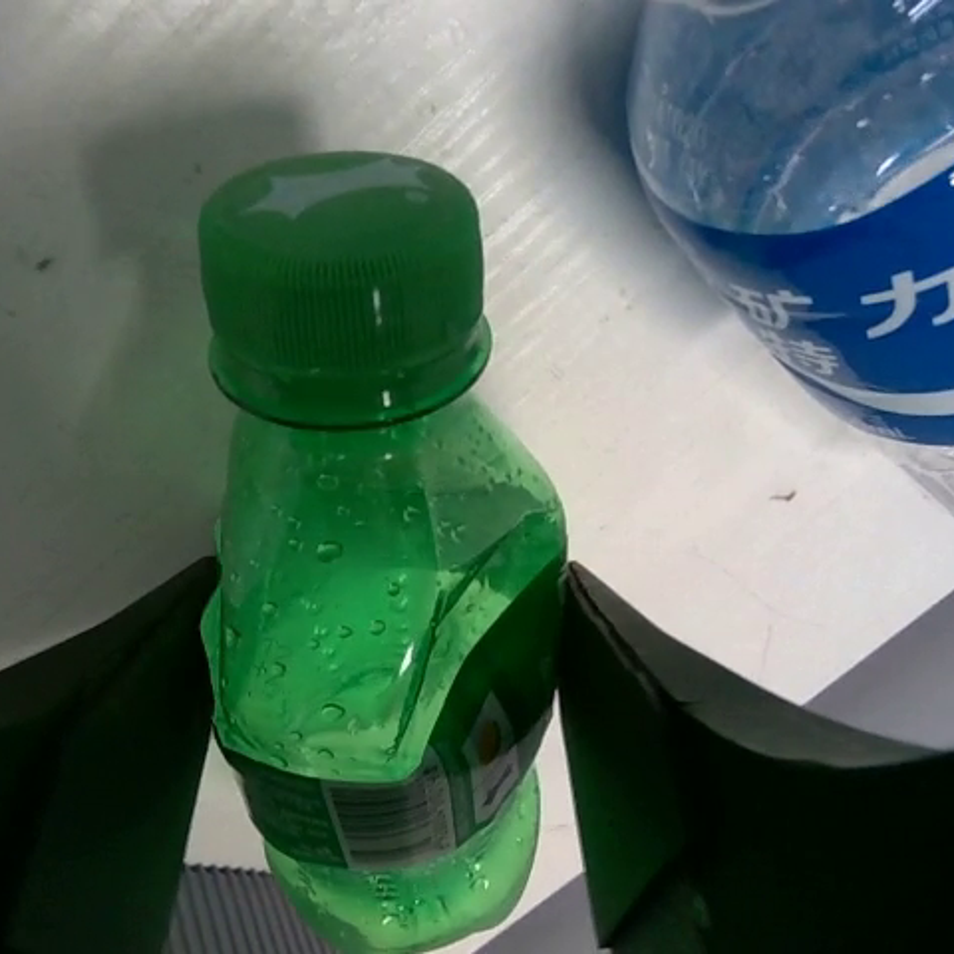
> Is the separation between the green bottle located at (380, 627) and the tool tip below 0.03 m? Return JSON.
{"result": false}
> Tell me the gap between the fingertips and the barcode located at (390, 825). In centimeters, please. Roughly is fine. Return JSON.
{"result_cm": 5}
